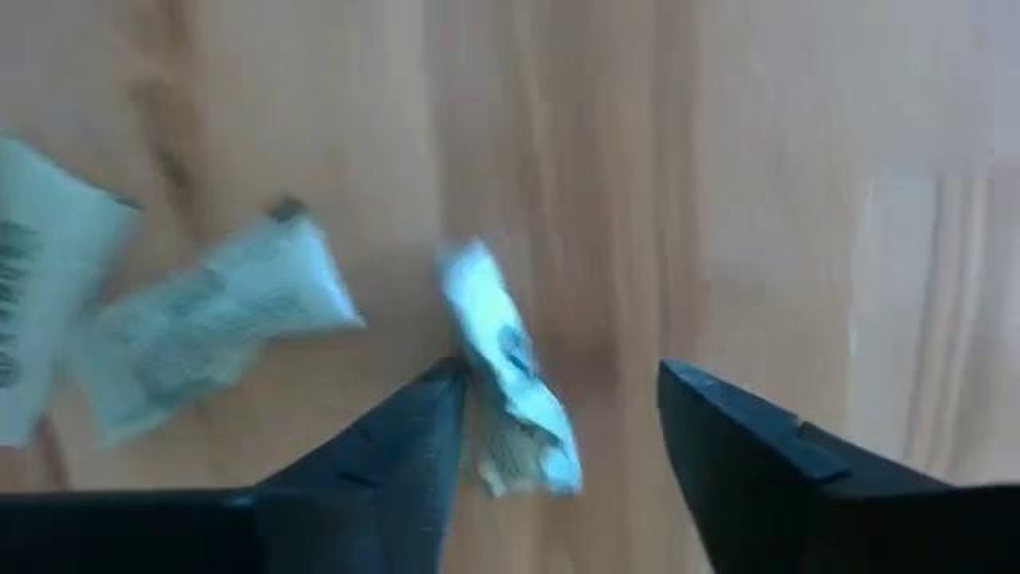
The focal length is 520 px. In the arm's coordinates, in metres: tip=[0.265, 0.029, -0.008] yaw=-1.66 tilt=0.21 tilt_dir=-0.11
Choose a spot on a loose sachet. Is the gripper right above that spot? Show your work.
Loose sachet: pixel (507, 391)
Spot straight below the gripper: (566, 371)
Gap right in the picture ≈ -0.013 m
Gap up in the picture ≈ 0.001 m
Picture right, in the arm's axes = (cos(yaw), sin(yaw)) = (cos(-1.66), sin(-1.66)) = (-0.089, -0.996)
Picture up, in the arm's axes = (-sin(yaw), cos(yaw)) = (0.996, -0.089)
Move = gap right × picture right + gap up × picture up = -0.013 × (-0.089, -0.996) + 0.001 × (0.996, -0.089) = (0.002, 0.013) m
Target = tip + move = (0.265, 0.029) + (0.002, 0.013) = (0.267, 0.042) m
Length of the move = √(0.002² + 0.013²) = 0.013 m
Lined up (within 0.02 m)? 0.013 < 0.02, so yes
